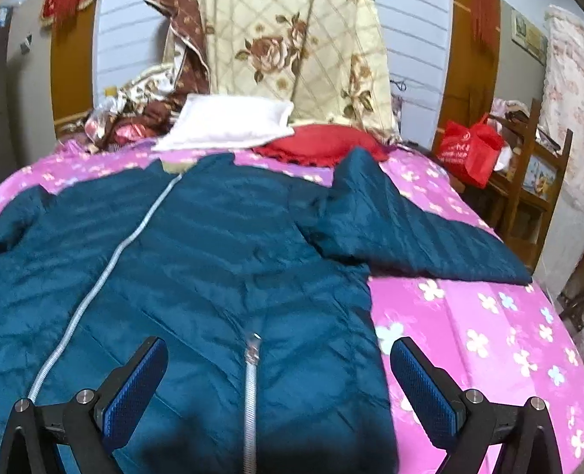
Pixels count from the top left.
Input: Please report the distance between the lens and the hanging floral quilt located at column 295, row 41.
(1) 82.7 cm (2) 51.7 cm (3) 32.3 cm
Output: 1
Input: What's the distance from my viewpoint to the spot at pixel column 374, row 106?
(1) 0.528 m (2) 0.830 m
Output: 2
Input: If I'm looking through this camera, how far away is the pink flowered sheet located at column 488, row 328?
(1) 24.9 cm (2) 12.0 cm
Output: 1
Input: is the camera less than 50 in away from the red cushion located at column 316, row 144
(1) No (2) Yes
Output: 2
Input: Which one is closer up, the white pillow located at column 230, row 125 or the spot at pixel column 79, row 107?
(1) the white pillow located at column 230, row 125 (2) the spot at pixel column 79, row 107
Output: 1
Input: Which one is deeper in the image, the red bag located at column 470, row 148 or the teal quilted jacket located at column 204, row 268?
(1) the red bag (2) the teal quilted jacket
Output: 1
